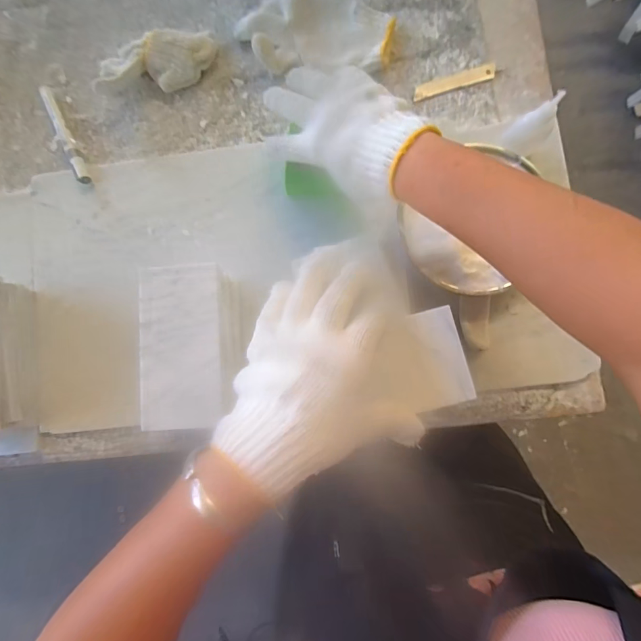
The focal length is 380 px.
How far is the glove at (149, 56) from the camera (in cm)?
44.2
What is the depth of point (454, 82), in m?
0.435
